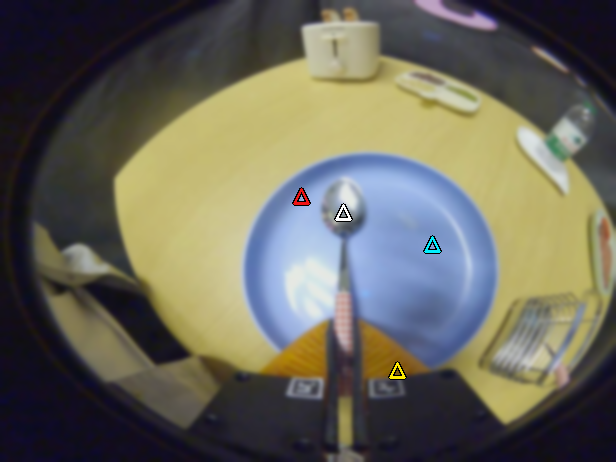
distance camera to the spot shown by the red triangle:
19.1 centimetres
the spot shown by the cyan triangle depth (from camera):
16.1 centimetres
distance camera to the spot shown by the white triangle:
17.6 centimetres
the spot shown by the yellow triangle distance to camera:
7.0 centimetres
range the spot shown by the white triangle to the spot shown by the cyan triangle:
8.6 centimetres
